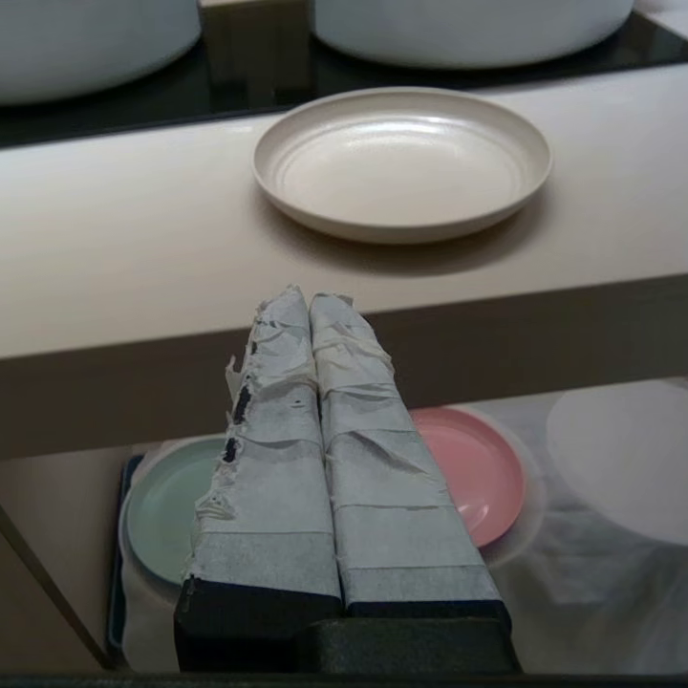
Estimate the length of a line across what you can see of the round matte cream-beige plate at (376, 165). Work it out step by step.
Real size ~ 19.5 cm
Edges: (254, 165), (551, 165)
Size in pixels = 551 - 254 = 297 px
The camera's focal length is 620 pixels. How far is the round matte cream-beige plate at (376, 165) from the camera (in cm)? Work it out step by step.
Distance = focal length * real size / size in pixels = 620 * 19.5 / 297 = 40.7 cm
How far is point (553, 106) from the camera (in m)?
0.504
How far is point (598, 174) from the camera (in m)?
0.423
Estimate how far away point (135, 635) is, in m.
0.674
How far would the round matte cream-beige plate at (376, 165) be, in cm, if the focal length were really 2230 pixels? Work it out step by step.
Distance = focal length * real size / size in pixels = 2230 * 19.5 / 297 = 146.4 cm
